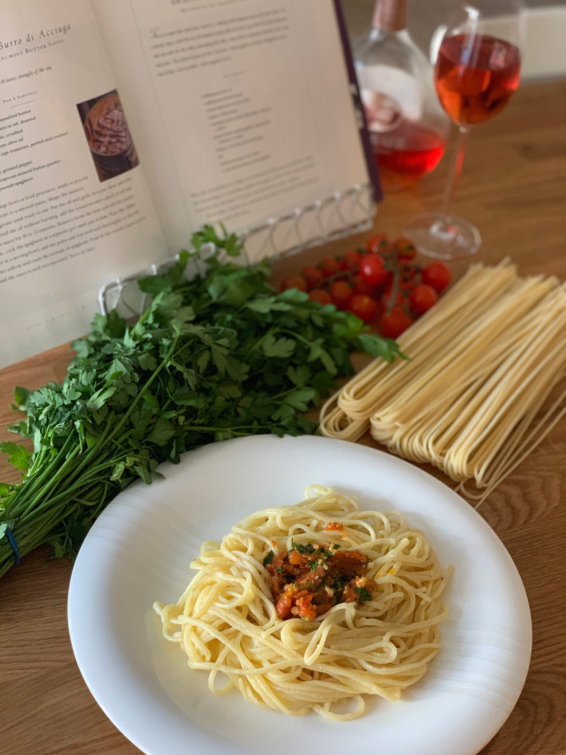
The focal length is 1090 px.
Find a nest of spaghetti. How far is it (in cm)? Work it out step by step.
Location: (306, 641)
Edges: (163, 624), (441, 592)
Apparent size = sqrt((441 - 163)^2 + (624 - 592)^2) = 280 px
Physical size ≈ 17.3 cm
Depth = focal length * physical size / apparent size = 1090 * 17.3 / 280 = 67.3 cm
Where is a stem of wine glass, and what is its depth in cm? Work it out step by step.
Location: (456, 170)
Edges: (445, 215), (465, 126)
Apparent size = sqrt((465 - 445)^2 + (215 - 126)^2) = 91 px
Physical size ≈ 8.0 cm
Depth = focal length * physical size / apparent size = 1090 * 8.0 / 91 = 95.8 cm
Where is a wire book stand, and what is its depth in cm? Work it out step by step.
Location: (263, 242)
Edges: (98, 300), (374, 201)
Apparent size = sqrt((374 - 98)^2 + (300 - 201)^2) = 293 px
Physical size ≈ 24.7 cm
Depth = focal length * physical size / apparent size = 1090 * 24.7 / 293 = 91.9 cm
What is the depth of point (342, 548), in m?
0.697
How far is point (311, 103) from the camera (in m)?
0.902
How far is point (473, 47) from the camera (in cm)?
83.8
